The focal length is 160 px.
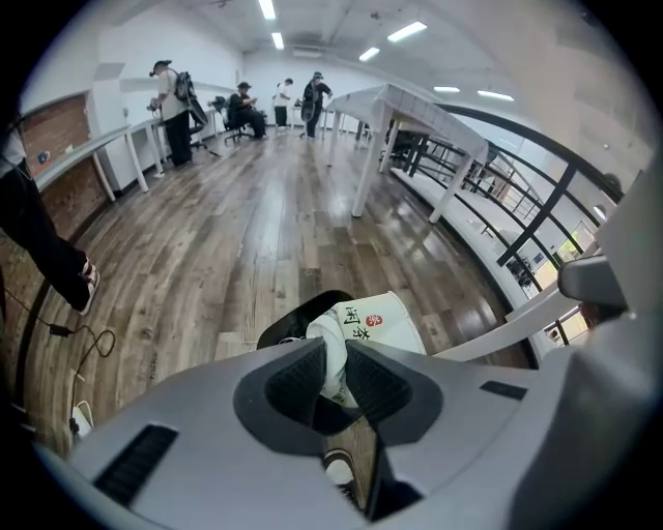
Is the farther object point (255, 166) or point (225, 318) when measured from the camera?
point (255, 166)

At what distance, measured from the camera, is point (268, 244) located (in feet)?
2.423

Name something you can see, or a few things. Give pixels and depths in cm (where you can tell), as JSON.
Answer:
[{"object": "crumpled white paper cup", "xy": [378, 325], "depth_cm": 12.2}, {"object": "black trash bin", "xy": [294, 323]}, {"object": "wooden floor", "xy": [239, 228], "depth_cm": 78.4}]

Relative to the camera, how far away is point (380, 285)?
0.683 meters

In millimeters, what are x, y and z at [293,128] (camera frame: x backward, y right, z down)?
(-4045, -1335, -4382)

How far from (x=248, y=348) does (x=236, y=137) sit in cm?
429.6

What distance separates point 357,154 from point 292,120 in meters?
3.895

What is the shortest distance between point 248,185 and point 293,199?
46.5cm

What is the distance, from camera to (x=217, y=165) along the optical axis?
1429mm

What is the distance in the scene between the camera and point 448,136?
0.596 meters

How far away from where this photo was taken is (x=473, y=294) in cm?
73.5

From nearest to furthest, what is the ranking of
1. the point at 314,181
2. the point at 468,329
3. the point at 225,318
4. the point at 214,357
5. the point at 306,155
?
the point at 214,357 → the point at 225,318 → the point at 468,329 → the point at 314,181 → the point at 306,155

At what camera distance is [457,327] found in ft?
1.923

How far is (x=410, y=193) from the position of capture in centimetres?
155.4

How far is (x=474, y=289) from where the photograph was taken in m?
0.765

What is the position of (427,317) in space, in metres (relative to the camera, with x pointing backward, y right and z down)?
(-0.606, 0.399, 0.229)

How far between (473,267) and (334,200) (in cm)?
113.3
